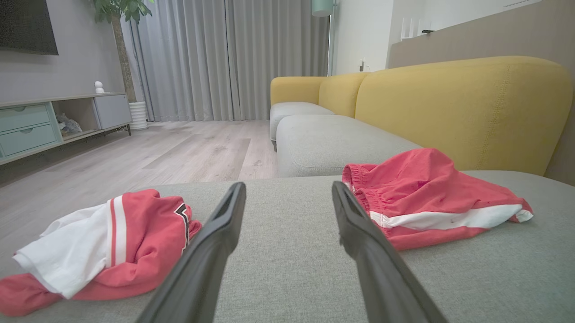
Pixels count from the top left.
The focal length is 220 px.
[request] Quick one: the shorts near <426, 193> or the jersey near <135, 238>, which is farther out from the camera?
a. the shorts
b. the jersey
[reply] a.
[request] I want to know how far the spot at pixel <327, 205> is from the camera.
a. 0.68 m
b. 0.36 m
[reply] b.
[request] Please verify whether the lens is less than 5.1 m from the spot at pixel <171, 125>.
a. Yes
b. No
[reply] a.
[request] If I'm looking through this camera, how far away is the spot at pixel <306, 36>?
a. 3.39 m
b. 5.25 m
[reply] a.
